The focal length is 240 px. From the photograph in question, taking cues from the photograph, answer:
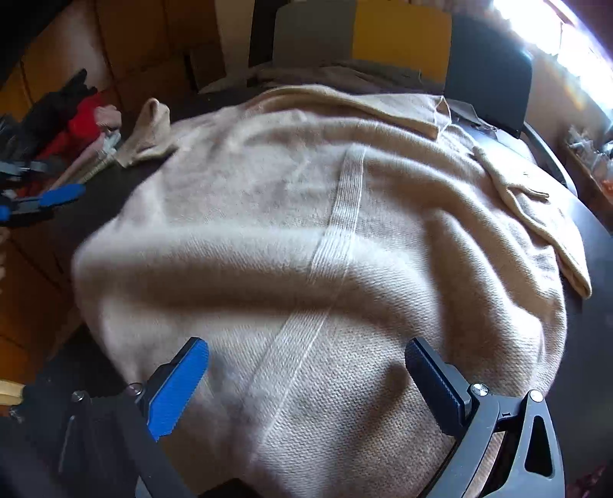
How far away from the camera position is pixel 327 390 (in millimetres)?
125

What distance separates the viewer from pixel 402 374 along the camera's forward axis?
0.122 metres

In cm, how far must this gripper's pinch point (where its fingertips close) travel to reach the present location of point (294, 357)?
1.9

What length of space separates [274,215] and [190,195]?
0.304ft

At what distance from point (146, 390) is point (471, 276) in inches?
8.30

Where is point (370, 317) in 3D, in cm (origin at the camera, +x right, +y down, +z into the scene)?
(4.2, 3.3, 14.6)

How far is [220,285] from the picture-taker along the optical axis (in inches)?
5.85

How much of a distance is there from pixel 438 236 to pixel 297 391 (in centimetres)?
15.9

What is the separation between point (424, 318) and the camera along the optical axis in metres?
0.144

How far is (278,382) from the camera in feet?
0.407

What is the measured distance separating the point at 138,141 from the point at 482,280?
0.440 m

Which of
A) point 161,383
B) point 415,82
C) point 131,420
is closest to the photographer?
point 131,420

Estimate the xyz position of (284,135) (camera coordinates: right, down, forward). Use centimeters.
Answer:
(-2.5, -15.2, 24.2)

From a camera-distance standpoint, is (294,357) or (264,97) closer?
(294,357)

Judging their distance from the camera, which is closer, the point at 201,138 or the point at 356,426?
the point at 356,426

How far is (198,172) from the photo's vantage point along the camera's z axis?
221 millimetres

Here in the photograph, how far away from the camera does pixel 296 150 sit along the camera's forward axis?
0.230m

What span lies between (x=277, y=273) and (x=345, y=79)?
0.798 metres

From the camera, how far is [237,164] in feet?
0.730

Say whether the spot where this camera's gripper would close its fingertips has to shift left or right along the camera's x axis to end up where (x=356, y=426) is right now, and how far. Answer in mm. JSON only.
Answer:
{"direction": "right", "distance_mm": 29}

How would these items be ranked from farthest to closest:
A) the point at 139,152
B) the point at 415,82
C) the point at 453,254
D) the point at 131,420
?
the point at 415,82, the point at 139,152, the point at 453,254, the point at 131,420

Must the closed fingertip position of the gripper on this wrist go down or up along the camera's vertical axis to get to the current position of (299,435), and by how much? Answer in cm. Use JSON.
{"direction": "down", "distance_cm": 6.2}

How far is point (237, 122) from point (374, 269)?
0.265m

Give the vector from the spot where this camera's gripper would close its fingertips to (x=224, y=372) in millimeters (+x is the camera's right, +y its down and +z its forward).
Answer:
(-52, 30, 1)

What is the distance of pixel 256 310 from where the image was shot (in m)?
0.149

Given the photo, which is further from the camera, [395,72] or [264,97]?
[395,72]

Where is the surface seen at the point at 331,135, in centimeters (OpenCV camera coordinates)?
(2.8, -14.7, 23.4)
